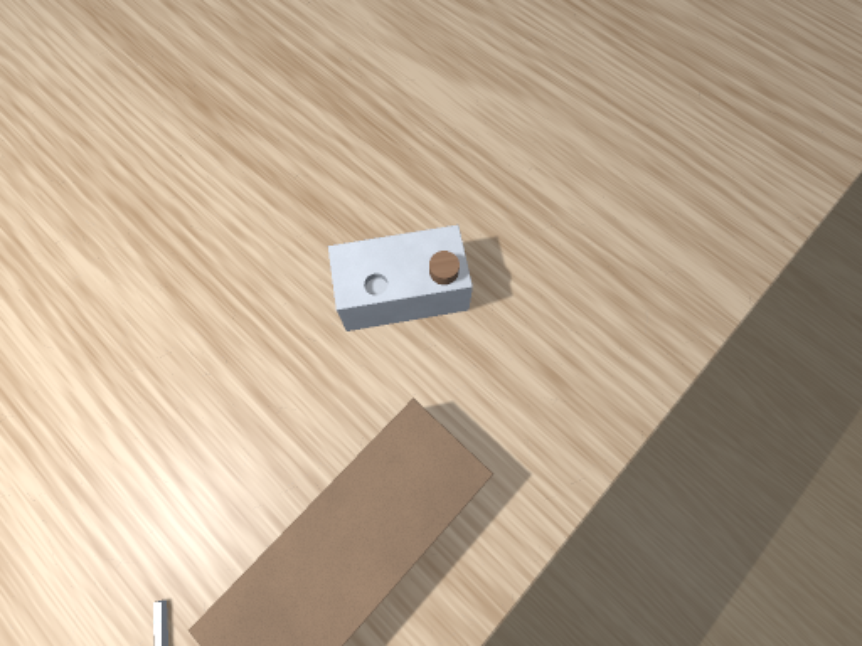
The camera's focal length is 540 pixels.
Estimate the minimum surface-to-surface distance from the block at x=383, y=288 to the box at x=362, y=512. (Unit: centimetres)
7.5 centimetres
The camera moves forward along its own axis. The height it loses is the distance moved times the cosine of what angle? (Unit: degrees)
20°
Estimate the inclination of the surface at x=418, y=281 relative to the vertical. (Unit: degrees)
90°
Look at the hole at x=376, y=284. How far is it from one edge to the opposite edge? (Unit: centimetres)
1.8 centimetres
